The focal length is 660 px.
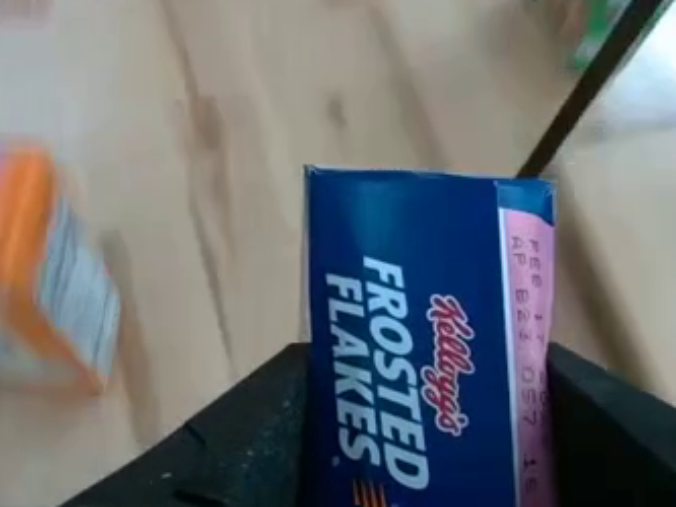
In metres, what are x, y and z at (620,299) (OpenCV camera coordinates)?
(0.120, 0.019, 0.276)

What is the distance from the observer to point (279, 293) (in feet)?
1.005

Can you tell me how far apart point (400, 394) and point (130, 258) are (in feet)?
0.784

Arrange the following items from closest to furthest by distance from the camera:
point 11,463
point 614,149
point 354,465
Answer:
point 354,465
point 11,463
point 614,149

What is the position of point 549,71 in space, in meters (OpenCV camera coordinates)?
(0.122, -0.105, 0.379)

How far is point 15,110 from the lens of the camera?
32.8cm

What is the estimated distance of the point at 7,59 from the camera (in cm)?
33.9

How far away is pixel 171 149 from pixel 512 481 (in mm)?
278

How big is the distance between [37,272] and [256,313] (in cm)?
12.5

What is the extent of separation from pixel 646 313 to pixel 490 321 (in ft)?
0.700

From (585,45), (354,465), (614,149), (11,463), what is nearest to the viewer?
(354,465)

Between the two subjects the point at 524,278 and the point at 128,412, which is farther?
the point at 128,412

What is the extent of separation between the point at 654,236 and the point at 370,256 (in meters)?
0.237

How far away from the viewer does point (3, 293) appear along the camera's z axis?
0.570 ft

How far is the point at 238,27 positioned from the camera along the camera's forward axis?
0.365 meters

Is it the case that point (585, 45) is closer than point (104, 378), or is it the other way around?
point (104, 378)

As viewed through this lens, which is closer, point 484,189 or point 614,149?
point 484,189

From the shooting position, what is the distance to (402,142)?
34.7 cm

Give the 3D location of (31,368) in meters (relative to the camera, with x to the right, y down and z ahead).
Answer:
(-0.107, 0.040, 0.238)

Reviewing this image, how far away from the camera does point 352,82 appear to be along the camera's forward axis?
0.359 metres

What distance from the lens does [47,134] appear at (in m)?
0.325

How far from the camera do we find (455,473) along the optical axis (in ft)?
0.281

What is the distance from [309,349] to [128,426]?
20.2 centimetres
